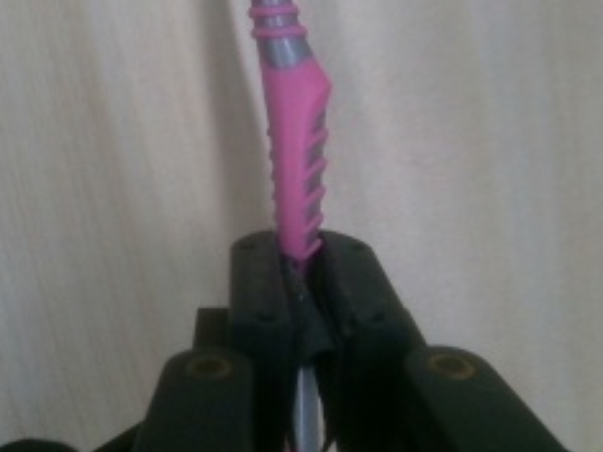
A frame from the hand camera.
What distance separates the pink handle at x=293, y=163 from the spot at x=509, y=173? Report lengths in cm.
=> 6.8 centimeters
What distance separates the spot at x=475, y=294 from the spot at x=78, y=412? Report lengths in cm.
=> 10.1 centimeters
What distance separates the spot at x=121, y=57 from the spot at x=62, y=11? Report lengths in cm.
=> 1.5 centimeters
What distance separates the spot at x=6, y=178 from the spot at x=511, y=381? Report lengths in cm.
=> 13.2 centimeters
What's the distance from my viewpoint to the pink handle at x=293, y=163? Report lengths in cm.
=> 9.0 centimeters
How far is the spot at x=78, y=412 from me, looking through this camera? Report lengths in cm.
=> 12.7 centimeters
